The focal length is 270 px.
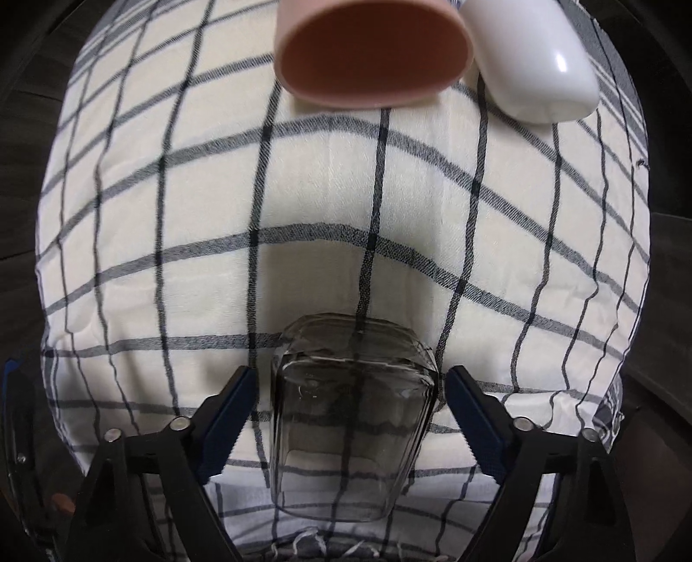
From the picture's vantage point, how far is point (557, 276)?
0.13 m

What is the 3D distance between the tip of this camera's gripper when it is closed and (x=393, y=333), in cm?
2.8

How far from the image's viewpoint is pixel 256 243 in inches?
4.80

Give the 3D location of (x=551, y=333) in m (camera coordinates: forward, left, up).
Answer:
(0.145, -0.139, -0.024)

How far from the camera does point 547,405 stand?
161 millimetres

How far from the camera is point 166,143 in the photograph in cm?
10.3

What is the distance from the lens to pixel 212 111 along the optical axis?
0.10 m

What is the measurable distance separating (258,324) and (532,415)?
0.21 meters

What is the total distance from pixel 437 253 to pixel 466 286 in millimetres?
25

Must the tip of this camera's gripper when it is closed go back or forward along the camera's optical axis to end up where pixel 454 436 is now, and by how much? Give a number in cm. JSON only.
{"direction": "forward", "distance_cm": 3.1}

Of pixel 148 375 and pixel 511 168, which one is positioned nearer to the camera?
pixel 511 168

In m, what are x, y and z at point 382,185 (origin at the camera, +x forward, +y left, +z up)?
(0.118, -0.016, 0.053)

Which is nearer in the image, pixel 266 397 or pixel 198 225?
pixel 198 225

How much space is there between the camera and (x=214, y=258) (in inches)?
4.82

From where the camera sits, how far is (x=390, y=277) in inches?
5.10

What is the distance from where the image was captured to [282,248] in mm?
124

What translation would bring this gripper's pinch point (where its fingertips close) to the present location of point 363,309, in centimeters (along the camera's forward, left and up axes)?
(0.4, -0.6, 3.1)

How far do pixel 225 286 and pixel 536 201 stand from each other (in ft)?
0.60

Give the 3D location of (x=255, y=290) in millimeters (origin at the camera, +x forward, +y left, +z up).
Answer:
(128, 47, 4)

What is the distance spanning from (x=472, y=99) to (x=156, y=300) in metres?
0.21

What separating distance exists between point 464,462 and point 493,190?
0.20 metres

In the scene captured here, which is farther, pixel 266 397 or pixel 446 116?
pixel 266 397

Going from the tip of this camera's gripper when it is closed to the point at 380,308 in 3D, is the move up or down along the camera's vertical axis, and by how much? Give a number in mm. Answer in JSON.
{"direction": "up", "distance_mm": 31}

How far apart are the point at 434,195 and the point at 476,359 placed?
0.10 metres

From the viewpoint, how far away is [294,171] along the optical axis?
11.4cm
